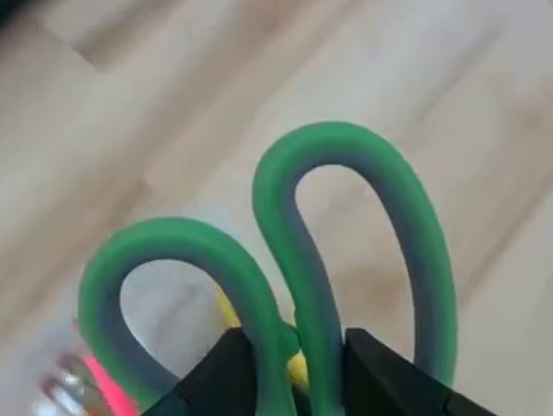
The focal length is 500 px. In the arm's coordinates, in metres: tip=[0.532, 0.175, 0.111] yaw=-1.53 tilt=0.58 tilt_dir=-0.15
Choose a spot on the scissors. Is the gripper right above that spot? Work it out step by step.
Scissors: pixel (332, 143)
Where the gripper would land: (304, 356)
Gap right in the picture ≈ 0.003 m
Gap up in the picture ≈ 0.042 m
Picture right, in the arm's axes = (cos(yaw), sin(yaw)) = (cos(-1.53), sin(-1.53)) = (0.041, -0.999)
Picture up, in the arm's axes = (-sin(yaw), cos(yaw)) = (0.999, 0.041)
Move = gap right × picture right + gap up × picture up = 0.003 × (0.041, -0.999) + 0.042 × (0.999, 0.041) = (0.042, -0.001) m
Target = tip + move = (0.532, 0.175) + (0.042, -0.001) = (0.574, 0.174) m
Distance to move = √(0.042² + (-0.001)²) = 0.042 m
Lined up (within 0.02 m)? 0.042 ≥ 0.02, so no
